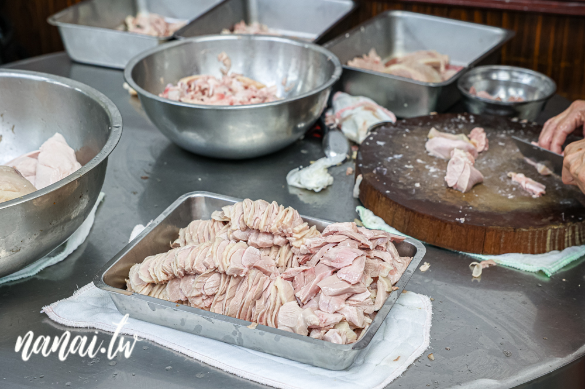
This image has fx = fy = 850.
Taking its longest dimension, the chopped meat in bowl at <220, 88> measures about 0.2 m.
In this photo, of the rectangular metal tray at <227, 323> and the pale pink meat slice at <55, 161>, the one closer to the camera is the rectangular metal tray.
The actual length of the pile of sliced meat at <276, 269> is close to 0.3 m.
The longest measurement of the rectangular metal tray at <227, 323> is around 0.3 m.
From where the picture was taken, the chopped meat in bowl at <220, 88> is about 1.4 m away.
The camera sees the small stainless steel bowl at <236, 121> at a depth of 1.3 m.
